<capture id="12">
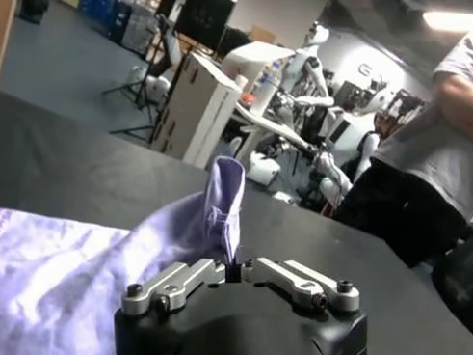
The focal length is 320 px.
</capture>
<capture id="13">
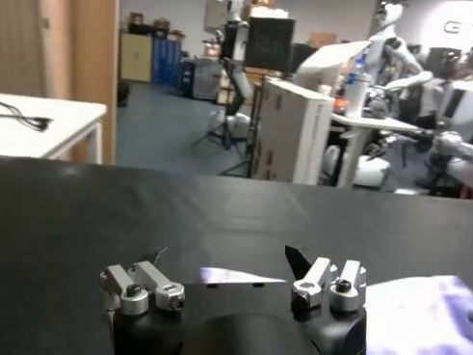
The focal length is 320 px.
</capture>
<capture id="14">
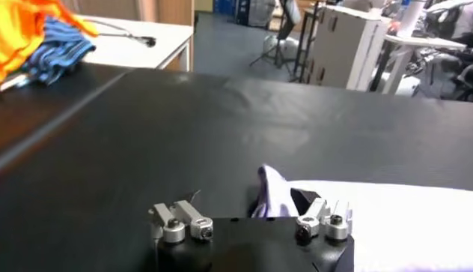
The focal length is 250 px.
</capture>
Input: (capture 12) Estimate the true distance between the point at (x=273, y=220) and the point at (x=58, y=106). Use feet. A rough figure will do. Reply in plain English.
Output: My estimate is 8 feet.
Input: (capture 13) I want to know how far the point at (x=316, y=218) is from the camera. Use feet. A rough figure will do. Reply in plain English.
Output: 2 feet or so.
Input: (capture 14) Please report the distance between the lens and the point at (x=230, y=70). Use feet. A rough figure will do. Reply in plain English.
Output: 10 feet or so.
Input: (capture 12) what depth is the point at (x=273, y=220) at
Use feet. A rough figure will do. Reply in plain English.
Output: Depth: 2 feet.
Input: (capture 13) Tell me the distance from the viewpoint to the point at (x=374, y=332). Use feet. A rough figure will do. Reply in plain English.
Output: Around 1 foot.
